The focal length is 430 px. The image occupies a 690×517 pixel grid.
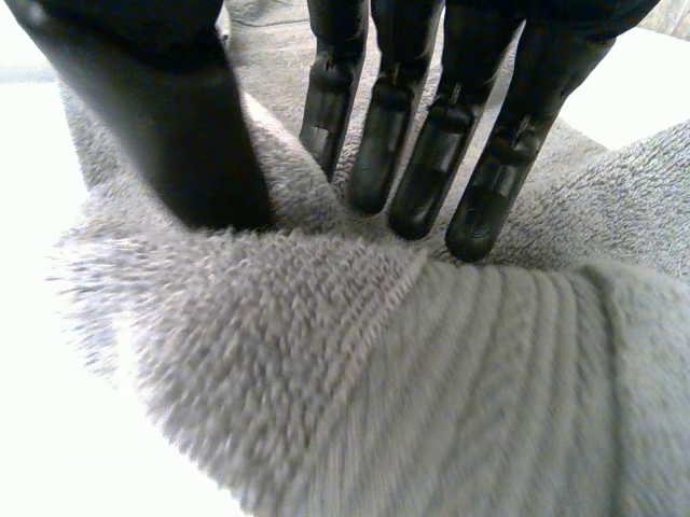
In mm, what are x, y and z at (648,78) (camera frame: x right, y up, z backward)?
(284, 164, -388)

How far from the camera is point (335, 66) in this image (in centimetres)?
14.6

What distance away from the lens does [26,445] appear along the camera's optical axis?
12.5cm

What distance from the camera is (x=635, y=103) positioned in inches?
13.62

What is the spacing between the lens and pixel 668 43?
18.25 inches

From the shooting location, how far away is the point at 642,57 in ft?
1.405

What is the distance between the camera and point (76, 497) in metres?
0.116

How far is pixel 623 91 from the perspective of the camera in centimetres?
36.5

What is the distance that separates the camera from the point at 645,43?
1.525ft

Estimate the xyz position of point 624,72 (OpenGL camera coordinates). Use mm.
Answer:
(267, 172, -396)

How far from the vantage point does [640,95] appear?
1.177ft
